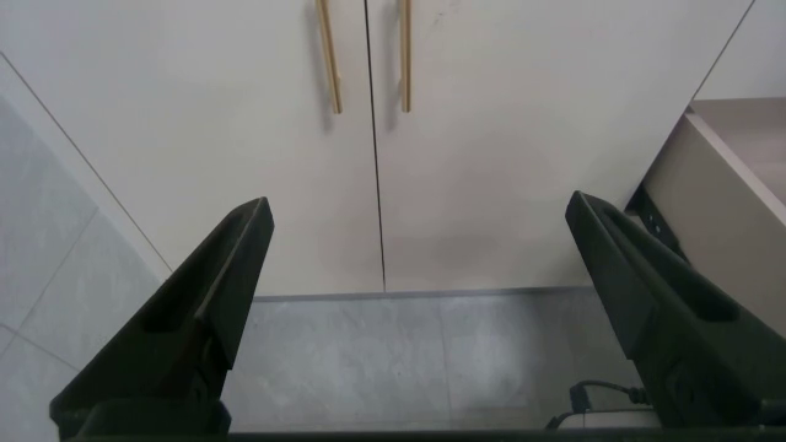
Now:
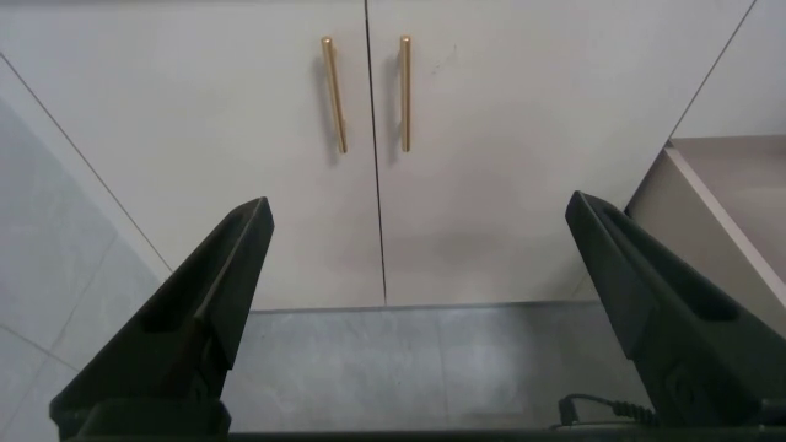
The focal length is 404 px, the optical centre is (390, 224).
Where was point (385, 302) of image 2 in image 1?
[384, 288]
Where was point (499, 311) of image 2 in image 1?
[503, 299]
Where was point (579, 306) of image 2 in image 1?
[586, 293]
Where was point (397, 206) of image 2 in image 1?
[396, 179]
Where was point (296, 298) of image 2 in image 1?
[290, 283]
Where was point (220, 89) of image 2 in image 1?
[201, 37]
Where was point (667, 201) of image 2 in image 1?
[687, 173]
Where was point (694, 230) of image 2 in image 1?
[718, 200]
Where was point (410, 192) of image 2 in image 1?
[411, 162]
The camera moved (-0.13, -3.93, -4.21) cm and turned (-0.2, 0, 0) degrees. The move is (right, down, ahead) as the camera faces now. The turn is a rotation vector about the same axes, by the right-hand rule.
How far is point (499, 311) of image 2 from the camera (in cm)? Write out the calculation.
In image 1: (503, 299)
Lens distortion: small
Corrected for the turn = (503, 299) rotated by (0.2, 0, 0) degrees = (503, 298)
Shift in y = 298 − 311 = -13 px
Pixels from centre = 298 − 224 = 74 px
Depth = (focal length × move down − pixels from centre × move ahead) ÷ shift = (404 × (-3.93) − 74 × (-4.21)) ÷ (-13) = (-1587.72 − (-311.54)) ÷ (-13) = -1276.18 ÷ (-13) = 98.2 cm
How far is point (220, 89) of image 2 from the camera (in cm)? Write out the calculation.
In image 1: (201, 37)
Lens distortion: small
Corrected for the turn = (201, 37) rotated by (0.2, 0, 0) degrees = (201, 35)
Shift in y = 35 − 89 = -54 px
Pixels from centre = 35 − 224 = -189 px
Depth = (focal length × move down − pixels from centre × move ahead) ÷ shift = (404 × (-3.93) − (-189) × (-4.21)) ÷ (-54) = (-1587.72 − 795.69) ÷ (-54) = -2383.41 ÷ (-54) = 44.1 cm
